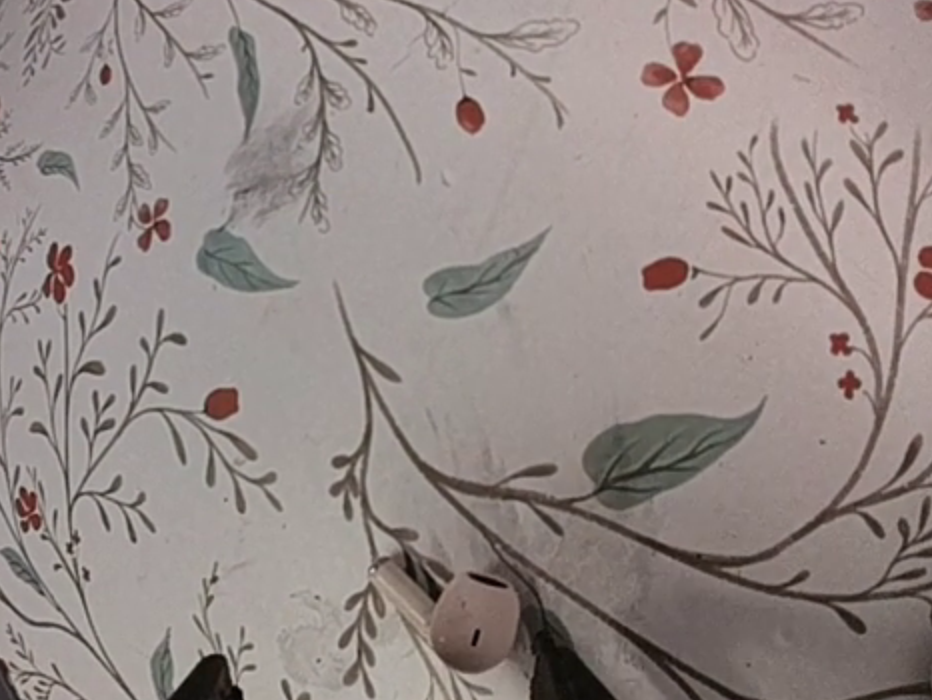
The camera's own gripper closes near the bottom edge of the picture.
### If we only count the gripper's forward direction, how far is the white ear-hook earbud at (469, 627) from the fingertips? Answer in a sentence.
Looking down the gripper's axis, the fingertips are behind the white ear-hook earbud at (469, 627) by 14 millimeters.

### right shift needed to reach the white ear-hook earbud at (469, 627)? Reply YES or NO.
YES

